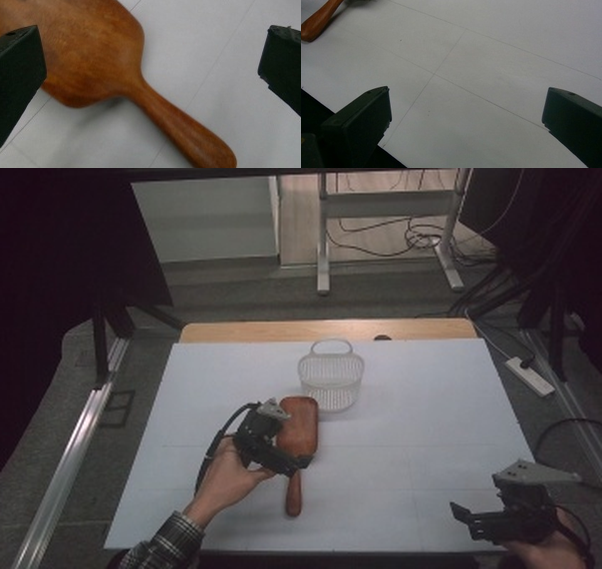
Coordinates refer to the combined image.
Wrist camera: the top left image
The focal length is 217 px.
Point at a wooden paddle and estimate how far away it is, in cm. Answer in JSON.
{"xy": [66, 33], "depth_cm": 14.1}
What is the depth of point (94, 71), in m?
0.142
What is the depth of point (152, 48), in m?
0.196
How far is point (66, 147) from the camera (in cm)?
16.0
